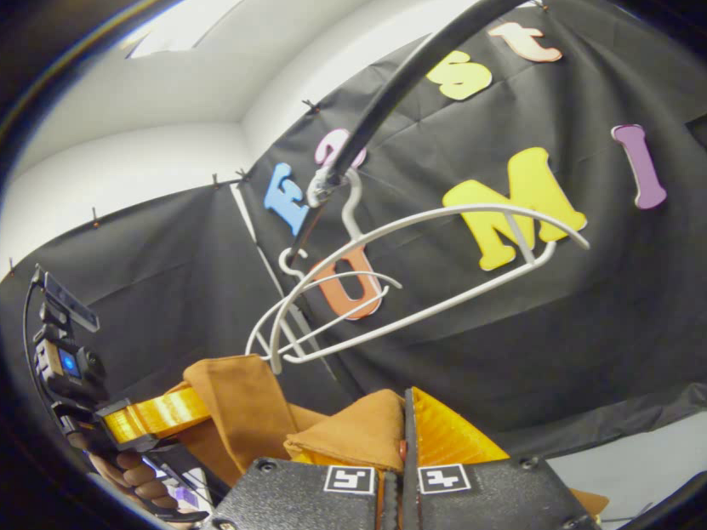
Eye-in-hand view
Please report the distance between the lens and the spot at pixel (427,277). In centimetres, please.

The camera is 83.0 cm from the spot at pixel (427,277).

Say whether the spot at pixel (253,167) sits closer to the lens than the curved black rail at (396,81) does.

no

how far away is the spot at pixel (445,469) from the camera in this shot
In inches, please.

Somewhere near 2.2 in.

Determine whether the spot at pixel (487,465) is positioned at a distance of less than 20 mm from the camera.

no

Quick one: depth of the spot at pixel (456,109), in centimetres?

Roughly 68.3 cm from the viewpoint.

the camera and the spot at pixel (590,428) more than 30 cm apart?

yes

